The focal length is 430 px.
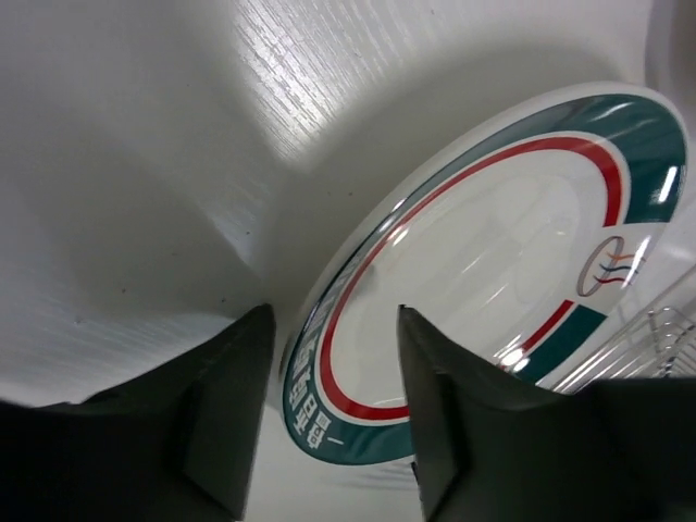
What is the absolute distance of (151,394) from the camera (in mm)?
73

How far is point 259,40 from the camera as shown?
0.311 ft

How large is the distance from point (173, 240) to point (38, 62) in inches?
1.92

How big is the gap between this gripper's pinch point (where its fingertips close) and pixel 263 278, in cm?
2.8

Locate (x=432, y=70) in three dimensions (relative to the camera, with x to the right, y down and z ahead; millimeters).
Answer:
(22, -53, 118)

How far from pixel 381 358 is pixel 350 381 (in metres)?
0.017

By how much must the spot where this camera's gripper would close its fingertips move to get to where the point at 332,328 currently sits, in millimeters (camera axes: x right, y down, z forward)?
(0, 6, 6)

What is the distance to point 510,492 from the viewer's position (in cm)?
5.3

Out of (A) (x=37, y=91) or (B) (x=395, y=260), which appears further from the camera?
(B) (x=395, y=260)

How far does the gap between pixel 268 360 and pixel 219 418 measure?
4.9cm

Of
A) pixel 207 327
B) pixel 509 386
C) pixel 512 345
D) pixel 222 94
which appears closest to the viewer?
pixel 509 386

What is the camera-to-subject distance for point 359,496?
0.303 m

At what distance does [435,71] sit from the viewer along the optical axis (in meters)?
0.119

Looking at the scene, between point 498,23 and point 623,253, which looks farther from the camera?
point 623,253

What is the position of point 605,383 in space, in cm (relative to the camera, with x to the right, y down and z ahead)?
(2.1, 1.0, 3.5)

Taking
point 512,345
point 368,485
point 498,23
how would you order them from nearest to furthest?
1. point 498,23
2. point 512,345
3. point 368,485

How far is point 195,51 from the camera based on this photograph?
90 mm

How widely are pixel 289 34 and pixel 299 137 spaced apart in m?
0.025

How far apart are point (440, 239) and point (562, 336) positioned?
135 mm

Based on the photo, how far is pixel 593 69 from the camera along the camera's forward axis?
0.145m

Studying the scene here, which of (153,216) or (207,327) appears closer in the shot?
(153,216)

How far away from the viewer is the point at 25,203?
0.093 meters

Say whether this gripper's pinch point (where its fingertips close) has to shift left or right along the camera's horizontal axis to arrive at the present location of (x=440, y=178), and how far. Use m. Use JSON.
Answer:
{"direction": "right", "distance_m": 0.035}

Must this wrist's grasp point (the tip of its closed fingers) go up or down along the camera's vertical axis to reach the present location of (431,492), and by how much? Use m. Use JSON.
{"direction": "down", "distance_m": 0.030}

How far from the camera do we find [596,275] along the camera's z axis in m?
0.223

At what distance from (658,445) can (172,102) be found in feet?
0.333

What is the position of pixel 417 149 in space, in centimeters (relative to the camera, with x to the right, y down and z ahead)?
(2.0, -3.5, 13.3)
